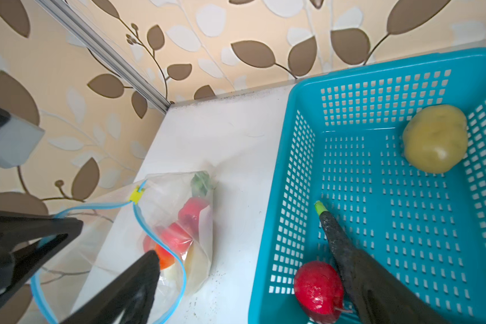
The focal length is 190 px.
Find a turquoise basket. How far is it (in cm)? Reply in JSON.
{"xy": [437, 226], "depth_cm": 25.3}
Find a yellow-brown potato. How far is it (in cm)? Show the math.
Location: (435, 132)
Endpoints: (433, 106), (437, 173)
Size in pixels = √((437 - 433)² + (173 - 106)²) = 67 px
Actual size ≈ 9.0 cm
Distance = focal length × actual size / size in pixels = 190 × 9.0 / 67 = 25.5 cm
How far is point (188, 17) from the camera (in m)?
0.444
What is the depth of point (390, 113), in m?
0.321
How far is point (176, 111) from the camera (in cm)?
67.6
